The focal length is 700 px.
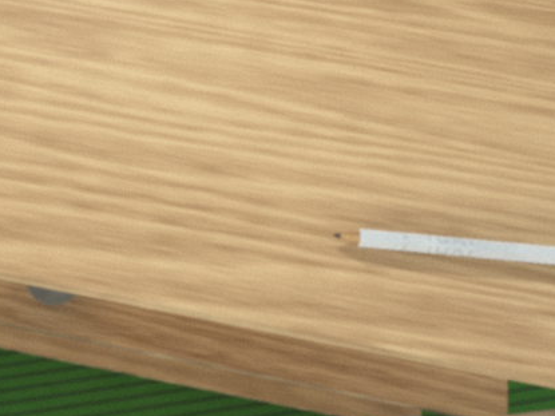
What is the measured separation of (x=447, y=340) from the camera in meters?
0.35

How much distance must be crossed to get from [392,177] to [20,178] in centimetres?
19.0

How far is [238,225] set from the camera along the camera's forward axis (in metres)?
0.35

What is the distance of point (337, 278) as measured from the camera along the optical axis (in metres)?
0.35

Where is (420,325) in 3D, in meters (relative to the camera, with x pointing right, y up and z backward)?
(0.066, -0.054, -0.348)

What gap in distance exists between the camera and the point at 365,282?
0.35 meters

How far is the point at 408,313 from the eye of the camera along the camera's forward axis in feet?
1.15

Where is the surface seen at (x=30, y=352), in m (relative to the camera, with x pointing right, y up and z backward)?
(-0.241, -0.141, -0.674)

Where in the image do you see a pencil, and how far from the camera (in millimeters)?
[480, 248], 356 millimeters

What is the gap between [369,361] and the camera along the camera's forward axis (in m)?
0.53

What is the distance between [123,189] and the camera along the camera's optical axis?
349 mm

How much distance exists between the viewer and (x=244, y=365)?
515 mm
